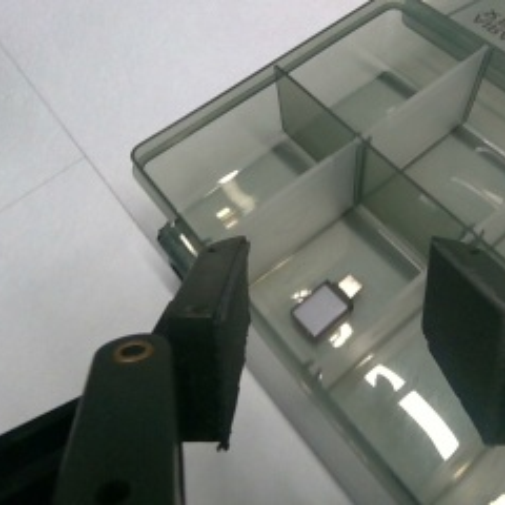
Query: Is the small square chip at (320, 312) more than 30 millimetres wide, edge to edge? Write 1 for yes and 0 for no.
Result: 0
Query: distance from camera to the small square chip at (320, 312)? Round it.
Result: Roughly 0.16 metres.
